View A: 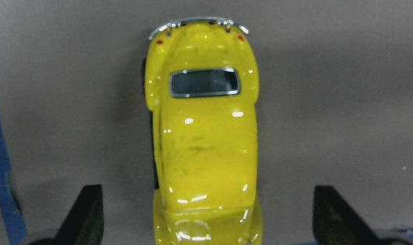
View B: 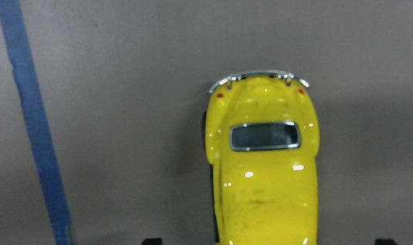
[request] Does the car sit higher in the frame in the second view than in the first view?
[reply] no
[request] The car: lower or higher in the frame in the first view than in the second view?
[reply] higher
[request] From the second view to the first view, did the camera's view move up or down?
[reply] down
